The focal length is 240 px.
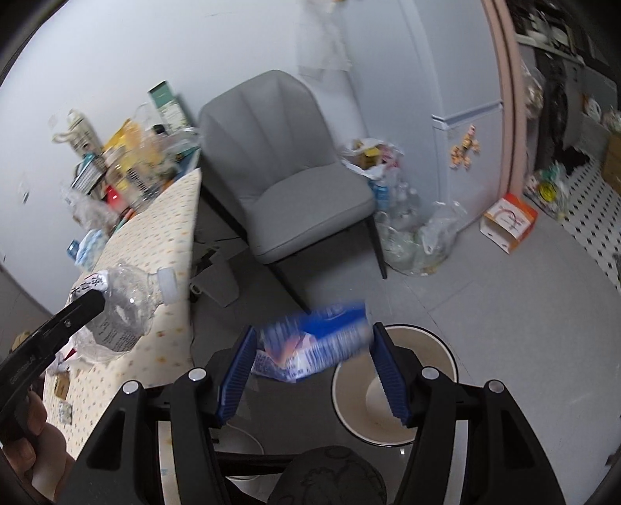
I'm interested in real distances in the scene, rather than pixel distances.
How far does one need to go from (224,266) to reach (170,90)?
90.3 centimetres

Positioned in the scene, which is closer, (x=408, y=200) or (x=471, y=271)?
(x=471, y=271)

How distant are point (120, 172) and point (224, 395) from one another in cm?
71.2

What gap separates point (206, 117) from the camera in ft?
2.603

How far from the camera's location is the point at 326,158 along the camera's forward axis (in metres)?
0.919

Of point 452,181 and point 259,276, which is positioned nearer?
point 452,181

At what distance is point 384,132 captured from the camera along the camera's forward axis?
3.192ft

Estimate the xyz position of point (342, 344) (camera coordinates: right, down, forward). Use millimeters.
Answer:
(15, 43, 106)

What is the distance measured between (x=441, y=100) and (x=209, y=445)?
2.790 ft

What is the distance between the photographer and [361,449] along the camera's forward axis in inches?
23.39

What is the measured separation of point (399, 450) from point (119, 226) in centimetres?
118.0

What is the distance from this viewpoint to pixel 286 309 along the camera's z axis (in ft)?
3.609

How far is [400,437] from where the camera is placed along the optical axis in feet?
1.101

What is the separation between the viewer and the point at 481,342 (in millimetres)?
667

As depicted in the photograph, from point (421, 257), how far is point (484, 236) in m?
0.411

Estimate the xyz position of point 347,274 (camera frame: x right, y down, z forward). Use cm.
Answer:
(17.2, 10.0, 109.7)

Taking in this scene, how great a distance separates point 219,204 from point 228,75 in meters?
0.610

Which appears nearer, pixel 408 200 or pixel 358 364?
pixel 358 364

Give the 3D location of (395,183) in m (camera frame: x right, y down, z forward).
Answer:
(0.361, -0.298, 0.958)

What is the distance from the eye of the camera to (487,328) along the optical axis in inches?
27.03

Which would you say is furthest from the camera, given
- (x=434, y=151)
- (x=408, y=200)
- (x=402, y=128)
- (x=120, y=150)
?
(x=408, y=200)

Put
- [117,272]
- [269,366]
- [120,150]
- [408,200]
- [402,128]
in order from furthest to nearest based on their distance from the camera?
[408,200] → [402,128] → [120,150] → [117,272] → [269,366]

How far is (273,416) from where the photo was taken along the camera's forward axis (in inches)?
30.73
